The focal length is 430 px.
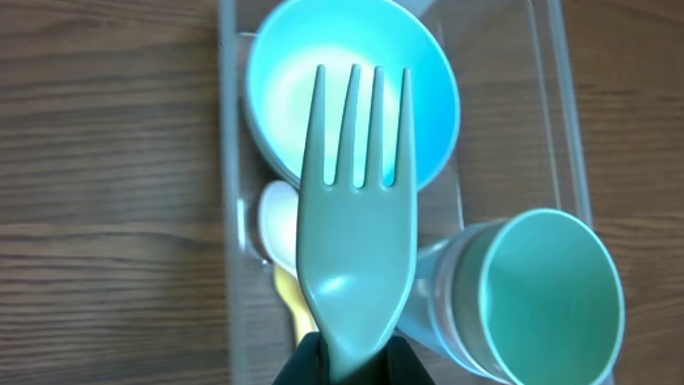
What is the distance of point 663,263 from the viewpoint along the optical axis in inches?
14.77

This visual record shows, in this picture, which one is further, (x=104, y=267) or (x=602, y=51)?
(x=602, y=51)

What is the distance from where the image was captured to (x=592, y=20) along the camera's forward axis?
393 millimetres

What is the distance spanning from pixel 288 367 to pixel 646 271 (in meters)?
0.408

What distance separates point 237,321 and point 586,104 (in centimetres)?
34.3

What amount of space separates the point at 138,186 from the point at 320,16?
0.460 ft

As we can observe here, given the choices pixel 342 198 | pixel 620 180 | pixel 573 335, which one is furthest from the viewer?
pixel 620 180

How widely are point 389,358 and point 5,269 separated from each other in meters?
0.226

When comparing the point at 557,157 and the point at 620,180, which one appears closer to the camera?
the point at 557,157

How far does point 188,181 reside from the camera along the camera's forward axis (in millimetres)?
254

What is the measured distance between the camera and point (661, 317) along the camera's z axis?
364 millimetres

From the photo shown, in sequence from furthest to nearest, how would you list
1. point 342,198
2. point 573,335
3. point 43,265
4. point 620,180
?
point 620,180, point 43,265, point 573,335, point 342,198

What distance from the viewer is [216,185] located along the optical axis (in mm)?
258

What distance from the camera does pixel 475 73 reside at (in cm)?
29.7

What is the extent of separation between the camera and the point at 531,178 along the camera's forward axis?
0.249 m

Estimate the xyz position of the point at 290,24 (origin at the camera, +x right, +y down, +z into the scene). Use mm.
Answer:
(-27, -90, 230)

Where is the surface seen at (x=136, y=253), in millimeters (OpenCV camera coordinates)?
(-113, 34, 238)

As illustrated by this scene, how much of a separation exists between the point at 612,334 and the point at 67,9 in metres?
0.328

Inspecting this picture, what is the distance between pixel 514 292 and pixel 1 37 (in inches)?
12.15

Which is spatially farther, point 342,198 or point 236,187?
point 236,187

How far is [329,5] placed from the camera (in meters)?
0.237

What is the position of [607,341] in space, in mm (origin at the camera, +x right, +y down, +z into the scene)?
(117, 65, 179)

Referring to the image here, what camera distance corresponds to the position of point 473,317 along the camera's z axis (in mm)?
170
